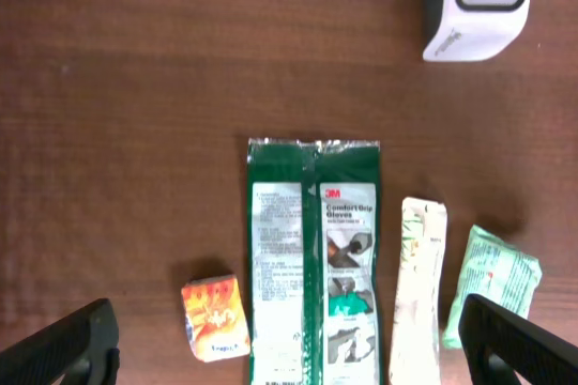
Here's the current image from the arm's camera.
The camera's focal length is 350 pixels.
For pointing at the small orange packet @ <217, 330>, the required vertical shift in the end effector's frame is down.
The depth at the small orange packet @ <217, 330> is 0.327 meters.
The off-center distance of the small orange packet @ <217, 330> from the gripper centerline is 0.069 meters left.
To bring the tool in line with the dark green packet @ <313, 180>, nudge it right.
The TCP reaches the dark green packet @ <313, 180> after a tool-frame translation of 0.023 meters right, 0.076 meters down and 0.262 meters forward.
